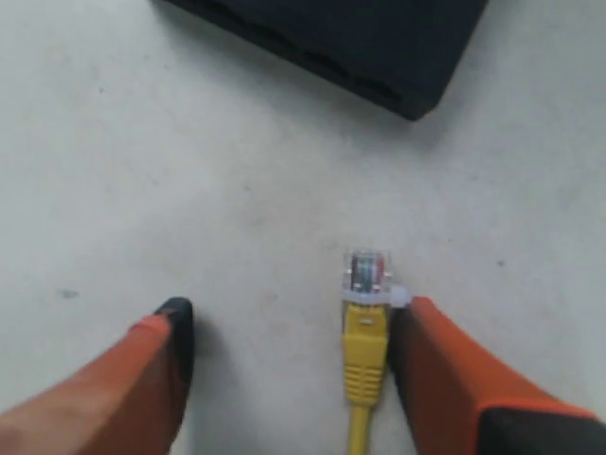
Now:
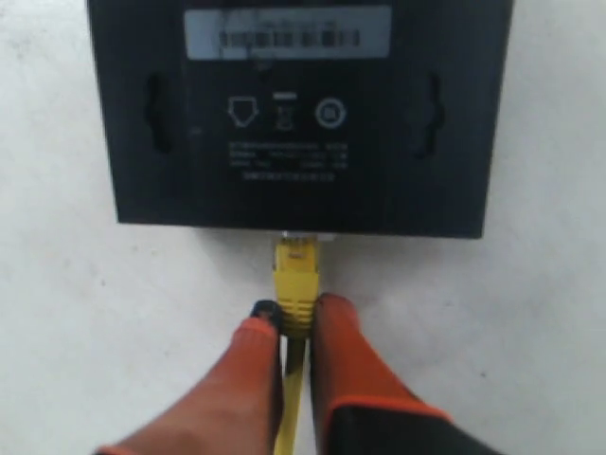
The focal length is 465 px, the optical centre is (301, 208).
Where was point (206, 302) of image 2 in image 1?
[196, 88]
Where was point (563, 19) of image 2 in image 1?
out of view
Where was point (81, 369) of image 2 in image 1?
[21, 145]
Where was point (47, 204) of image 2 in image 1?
out of view
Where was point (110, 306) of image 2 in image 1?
[75, 72]
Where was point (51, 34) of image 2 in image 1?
out of view
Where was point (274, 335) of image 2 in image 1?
on the gripper
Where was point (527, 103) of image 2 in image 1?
out of view
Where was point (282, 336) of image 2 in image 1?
on the gripper
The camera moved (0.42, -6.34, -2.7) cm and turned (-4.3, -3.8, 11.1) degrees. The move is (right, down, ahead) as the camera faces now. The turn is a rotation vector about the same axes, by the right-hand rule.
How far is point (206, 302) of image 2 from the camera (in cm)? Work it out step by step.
Same point in image 1: (196, 88)
Lens distortion: small
Corrected for the turn = (196, 88) rotated by (4.3, 3.8, -11.1) degrees = (201, 72)
Shift in y = 72 - 302 = -230 px
Pixels from centre = 72 - 208 = -136 px
Depth = (focal length × move down - pixels from centre × move ahead) / shift = (465 × (-6.34) - (-136) × (-2.7)) / (-230) = (-2948.1 - 367.2) / (-230) = -3315.3 / (-230) = 14.4 cm
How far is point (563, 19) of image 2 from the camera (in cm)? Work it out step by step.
Same point in image 1: out of view, so can't triangulate
Depth by eye ≈ 12.6 cm
